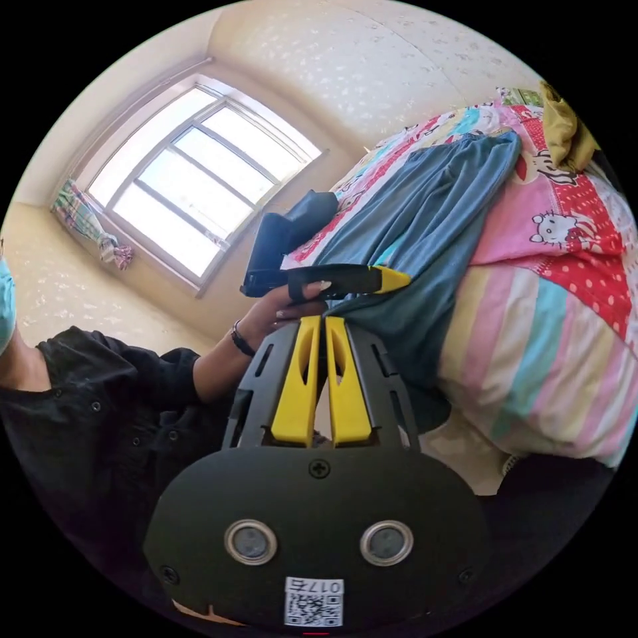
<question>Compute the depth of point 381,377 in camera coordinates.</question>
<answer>7.9 centimetres</answer>
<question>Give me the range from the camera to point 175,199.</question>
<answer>120.0 centimetres</answer>
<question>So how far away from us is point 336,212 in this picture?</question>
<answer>73.4 centimetres</answer>
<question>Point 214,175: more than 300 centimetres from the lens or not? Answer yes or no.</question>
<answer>no</answer>
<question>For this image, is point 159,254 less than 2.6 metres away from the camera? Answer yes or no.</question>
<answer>yes</answer>
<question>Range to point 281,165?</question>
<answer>152.5 centimetres</answer>
